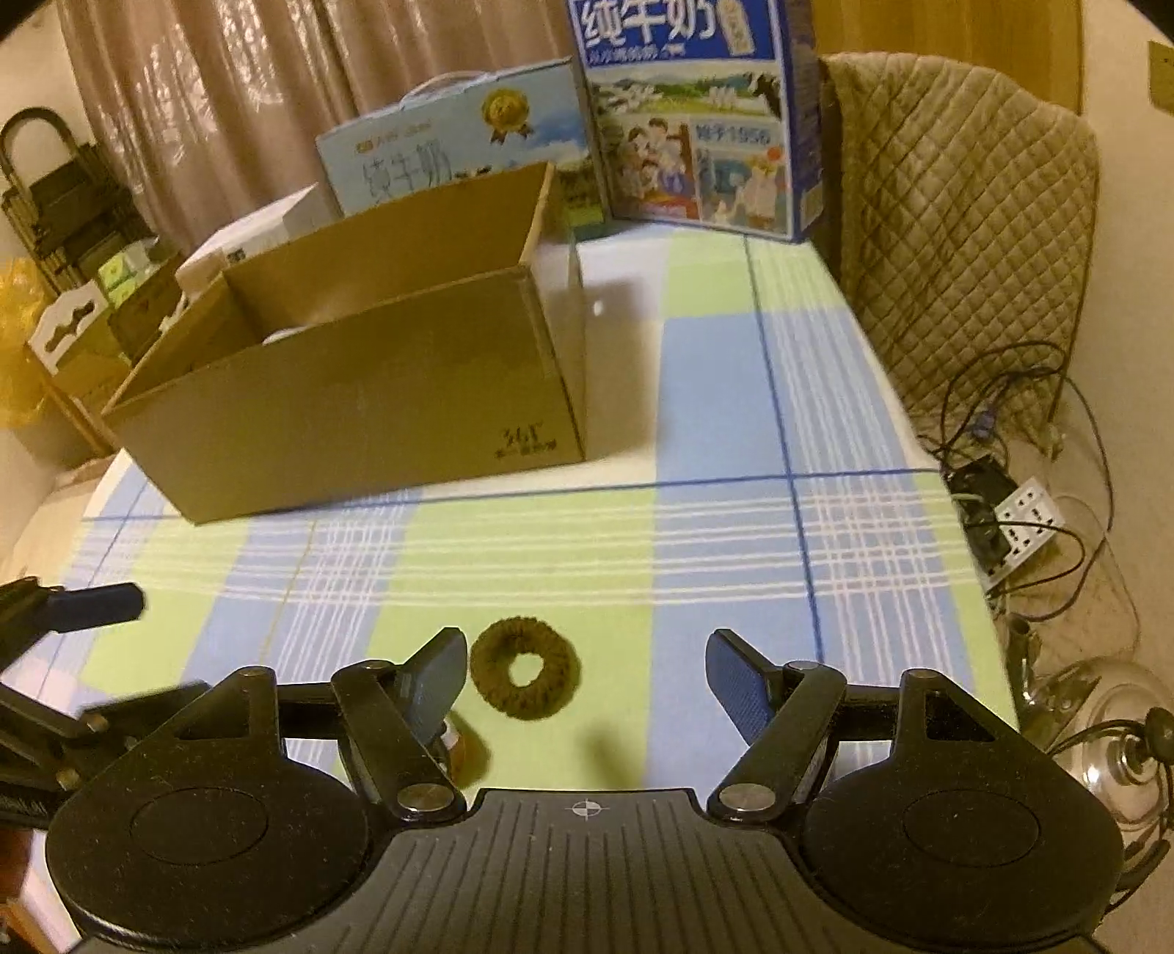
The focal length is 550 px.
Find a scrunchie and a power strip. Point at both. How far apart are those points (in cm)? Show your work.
Scrunchie: pixel (525, 677), depth ≈ 24.1 cm
Power strip: pixel (1021, 536), depth ≈ 47.8 cm
Gap across the image ≈ 52.2 cm
Depth gap = 47.8 - 24.1 = 23.7 cm
Total distance = √(gap across the image² + depth gap²) = √(52.2² + 23.7²) = 57.3 cm
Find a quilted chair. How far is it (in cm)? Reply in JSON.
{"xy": [969, 221], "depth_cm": 46.8}
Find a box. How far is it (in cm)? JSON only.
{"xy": [367, 397], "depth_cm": 27.8}
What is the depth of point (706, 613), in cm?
24.5
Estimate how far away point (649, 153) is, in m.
0.475
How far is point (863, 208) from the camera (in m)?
0.492
